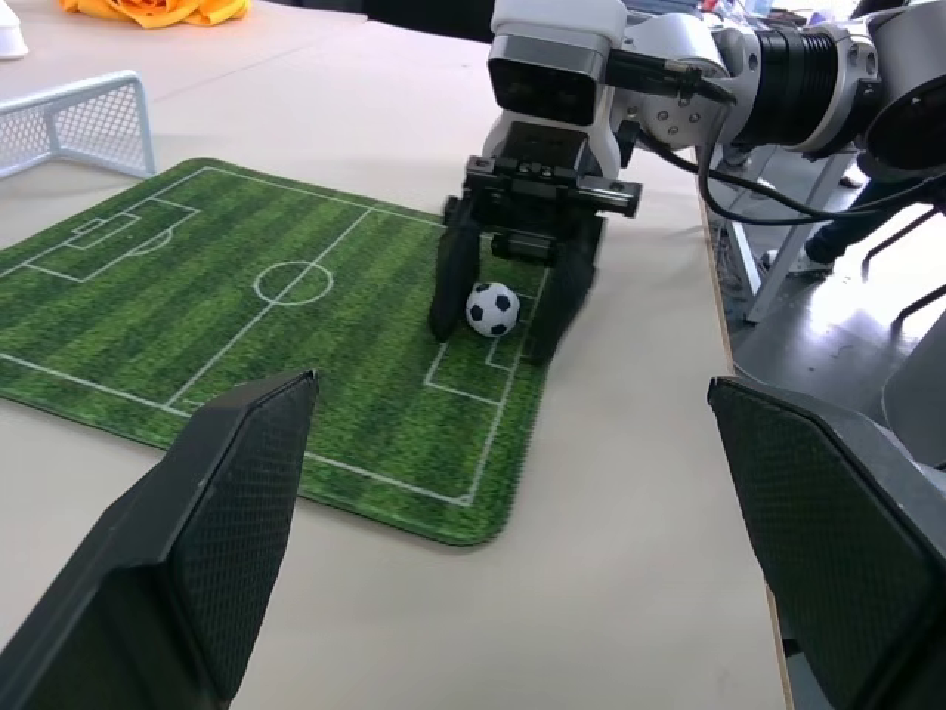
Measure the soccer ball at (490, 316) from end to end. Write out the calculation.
Actual span ≈ 2.2 cm
Edges: (487, 336), (496, 283)
Apparent span = √((496 - 487)² + (336 - 283)²) = 54 px
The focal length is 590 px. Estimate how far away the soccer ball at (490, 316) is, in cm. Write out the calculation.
Distance = focal length · actual span / apparent span = 590 · 2.2 / 54 = 24.0 cm
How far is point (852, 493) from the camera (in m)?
0.066
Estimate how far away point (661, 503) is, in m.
0.191
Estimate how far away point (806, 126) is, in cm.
30.2
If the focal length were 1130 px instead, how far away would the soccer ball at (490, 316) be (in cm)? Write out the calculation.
Distance = focal length · actual span / apparent span = 1130 · 2.2 / 54 = 46.0 cm
